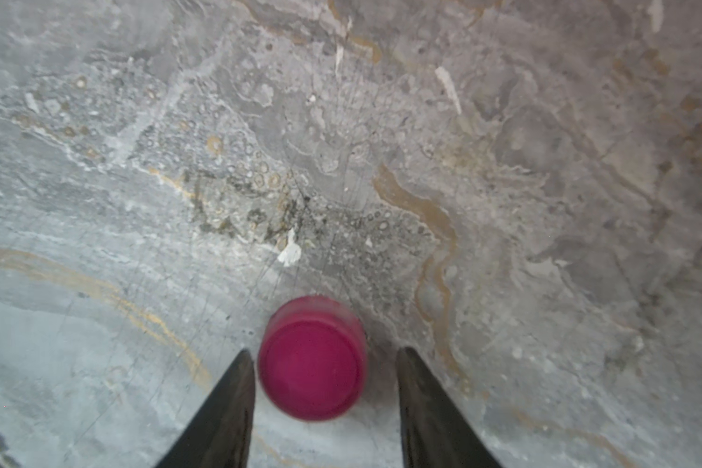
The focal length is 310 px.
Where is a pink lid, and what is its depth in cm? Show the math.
Position in the image: (311, 362)
Edges: (258, 358), (367, 358)
Apparent span = 367 - 258 = 109 px
Physical span ~ 2.9 cm
Distance = focal length * physical span / apparent span = 310 * 2.9 / 109 = 8.2 cm
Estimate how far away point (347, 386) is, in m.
0.08
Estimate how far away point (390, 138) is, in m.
0.09
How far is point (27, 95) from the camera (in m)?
0.10
